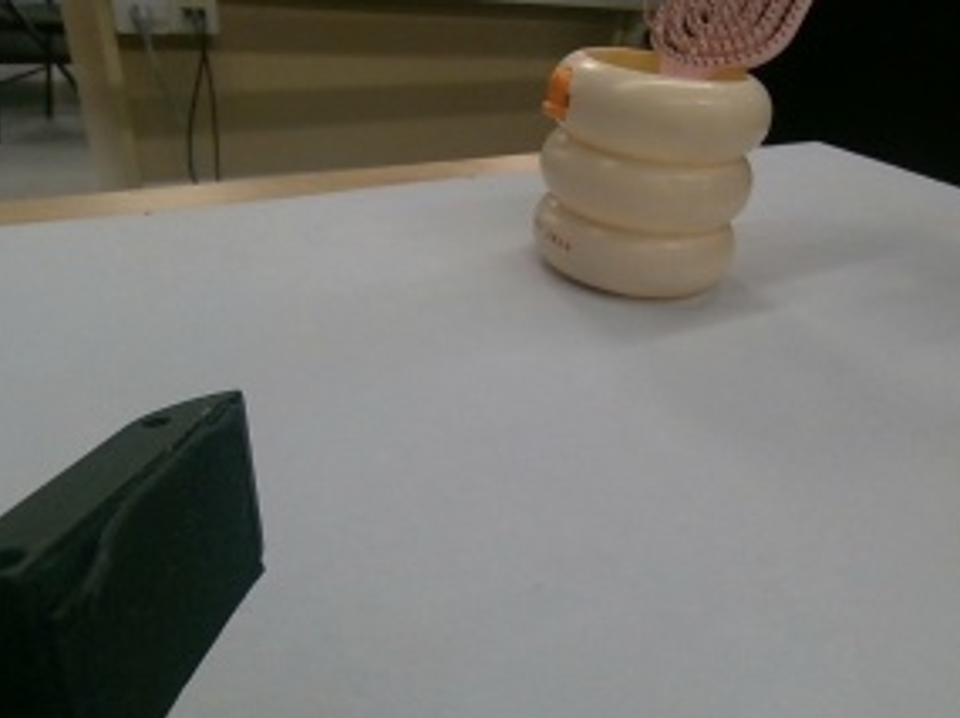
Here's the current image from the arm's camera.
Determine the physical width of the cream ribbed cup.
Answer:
0.097m.
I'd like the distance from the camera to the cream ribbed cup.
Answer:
0.320m.
